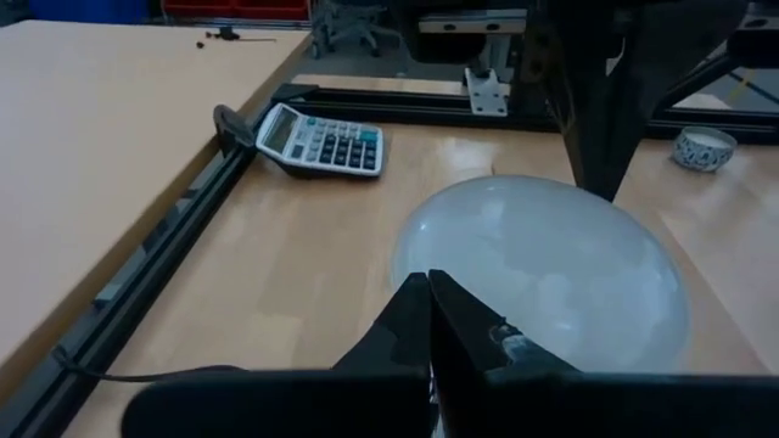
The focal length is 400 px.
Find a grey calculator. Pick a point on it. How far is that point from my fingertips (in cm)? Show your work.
Where the fingertips would meet: at (428, 291), depth ~ 11.0 cm
Grey calculator: at (323, 138), depth ~ 48.4 cm
Forward = object depth - fingertip depth = 48.4 - 11.0 = 37.4 cm
Right of the fingertips ~ -9.5 cm
Down from the fingertips ~ -12.3 cm
Straight-line distance = sqrt(forward**2 + right**2 + down**2) = sqrt(37.4**2 + (-9.5)**2 + (-12.3)**2) = 40.5 cm
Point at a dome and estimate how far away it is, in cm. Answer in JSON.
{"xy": [542, 274], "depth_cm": 12.3}
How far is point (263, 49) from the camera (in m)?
0.820
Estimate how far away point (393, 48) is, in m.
3.420
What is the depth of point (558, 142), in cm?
53.9
